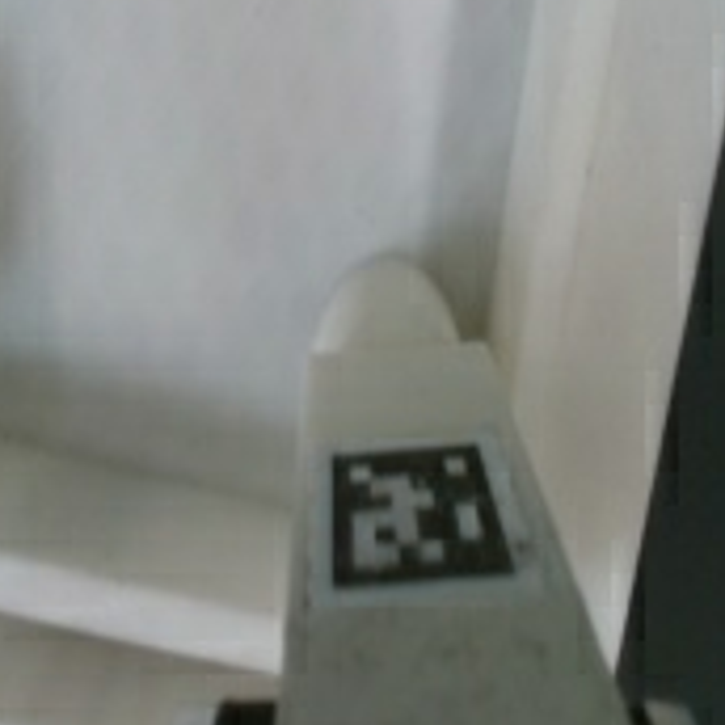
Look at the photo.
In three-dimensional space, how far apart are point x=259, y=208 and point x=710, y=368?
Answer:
9.8cm
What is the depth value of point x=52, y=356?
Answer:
13.6cm
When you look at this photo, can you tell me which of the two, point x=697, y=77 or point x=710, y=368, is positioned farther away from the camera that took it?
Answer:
Point x=710, y=368
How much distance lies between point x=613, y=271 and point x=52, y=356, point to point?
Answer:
10.7cm
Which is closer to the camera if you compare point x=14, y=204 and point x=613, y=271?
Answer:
Point x=613, y=271
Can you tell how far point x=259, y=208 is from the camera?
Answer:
13.2cm
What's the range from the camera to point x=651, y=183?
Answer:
10.7cm
